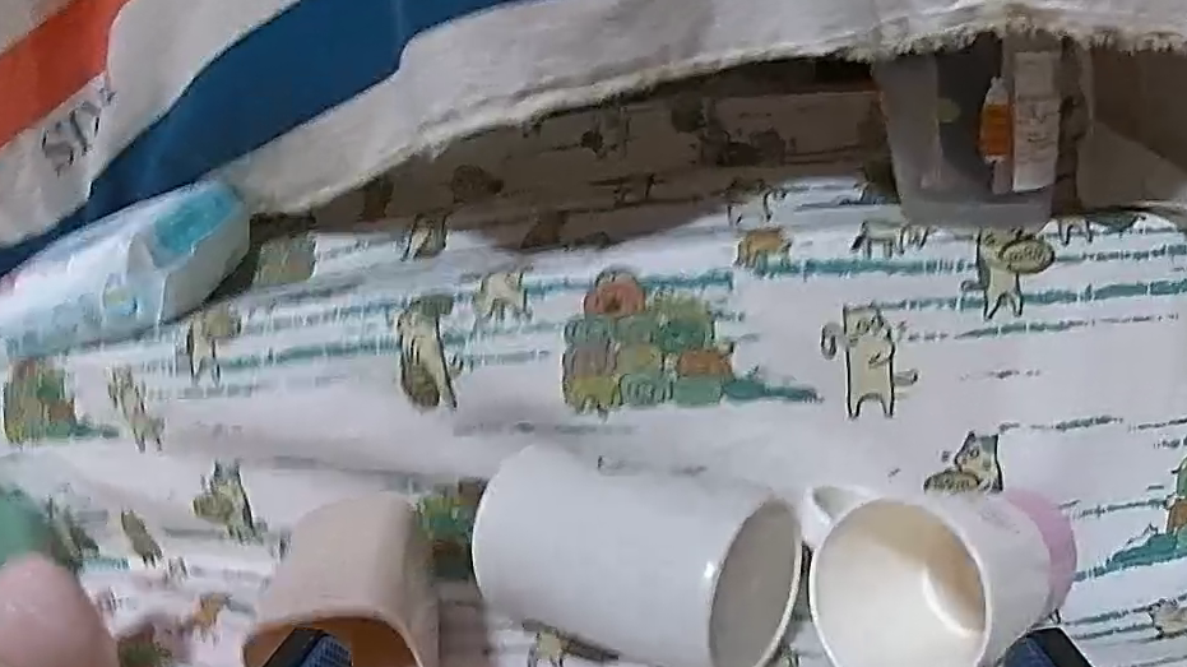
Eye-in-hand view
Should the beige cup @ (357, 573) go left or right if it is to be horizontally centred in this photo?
right
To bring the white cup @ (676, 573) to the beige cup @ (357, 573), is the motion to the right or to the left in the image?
left
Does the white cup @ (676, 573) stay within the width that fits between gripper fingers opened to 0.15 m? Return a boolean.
True
